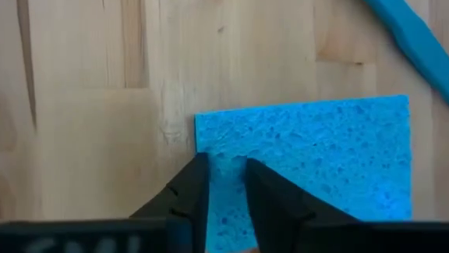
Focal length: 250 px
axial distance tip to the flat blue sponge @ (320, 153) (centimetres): 0.6
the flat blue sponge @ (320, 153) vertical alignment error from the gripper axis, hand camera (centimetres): up by 0.4
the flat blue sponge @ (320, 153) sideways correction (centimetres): right by 4.2
